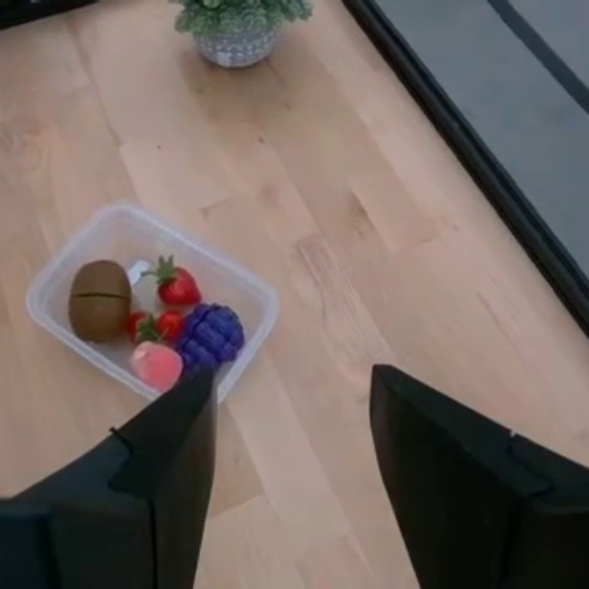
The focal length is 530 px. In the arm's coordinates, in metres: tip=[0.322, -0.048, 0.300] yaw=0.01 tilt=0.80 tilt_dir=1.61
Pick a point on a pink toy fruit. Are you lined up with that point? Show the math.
Pink toy fruit: at (154, 364)
Where the gripper would land if it went straight down: (266, 502)
Error right in the picture ~ -0.080 m
Error up in the picture ~ 0.089 m
Picture right, in the arm's axes = (cos(yaw), sin(yaw)) = (cos(0.01), sin(0.01)) = (1.000, 0.010)
Picture up, in the arm's axes = (-sin(yaw), cos(yaw)) = (-0.010, 1.000)
Move = error right * picture right + error up * picture up = -0.080 * (1.000, 0.010) + 0.089 * (-0.010, 1.000) = (-0.081, 0.088) m
Goal = tip + move = (0.322, -0.048) + (-0.081, 0.088) = (0.241, 0.040) m
Length of the move = sqrt((-0.081)**2 + 0.088**2) = 0.120 m
Lined up (within 0.02 m)? 0.120 >= 0.02, so no
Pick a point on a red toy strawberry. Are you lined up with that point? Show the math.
Red toy strawberry: at (177, 285)
Where the gripper would land if it went straight down: (266, 502)
Error right in the picture ~ -0.070 m
Error up in the picture ~ 0.162 m
Picture right, in the arm's axes = (cos(yaw), sin(yaw)) = (cos(0.01), sin(0.01)) = (1.000, 0.010)
Picture up, in the arm's axes = (-sin(yaw), cos(yaw)) = (-0.010, 1.000)
Move = error right * picture right + error up * picture up = -0.070 * (1.000, 0.010) + 0.162 * (-0.010, 1.000) = (-0.072, 0.161) m
Goal = tip + move = (0.322, -0.048) + (-0.072, 0.161) = (0.250, 0.113) m
Length of the move = sqrt((-0.072)**2 + 0.161**2) = 0.176 m
Lined up (within 0.02 m)? 0.176 >= 0.02, so no
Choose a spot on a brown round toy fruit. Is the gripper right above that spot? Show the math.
Brown round toy fruit: at (100, 298)
Where the gripper would land if it went straight down: (266, 502)
Error right in the picture ~ -0.126 m
Error up in the picture ~ 0.140 m
Picture right, in the arm's axes = (cos(yaw), sin(yaw)) = (cos(0.01), sin(0.01)) = (1.000, 0.010)
Picture up, in the arm's axes = (-sin(yaw), cos(yaw)) = (-0.010, 1.000)
Move = error right * picture right + error up * picture up = -0.126 * (1.000, 0.010) + 0.140 * (-0.010, 1.000) = (-0.127, 0.139) m
Goal = tip + move = (0.322, -0.048) + (-0.127, 0.139) = (0.195, 0.091) m
Length of the move = sqrt((-0.127)**2 + 0.139**2) = 0.188 m
Lined up (within 0.02 m)? 0.188 >= 0.02, so no
